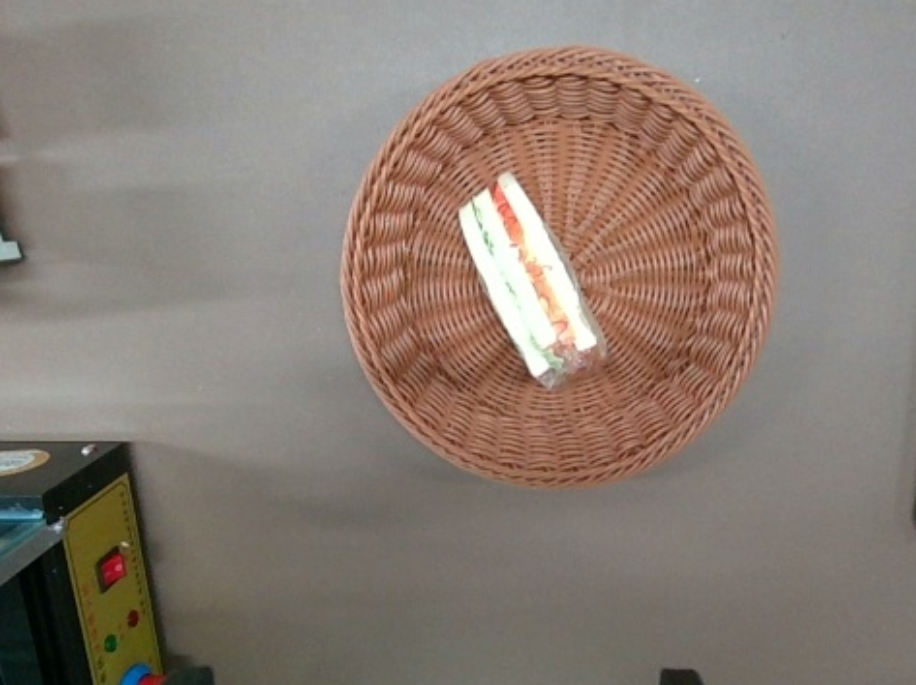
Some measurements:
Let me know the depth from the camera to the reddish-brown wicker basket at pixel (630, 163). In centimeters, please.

It's about 52.1 centimeters away.

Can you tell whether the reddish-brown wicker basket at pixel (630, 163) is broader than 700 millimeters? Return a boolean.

False

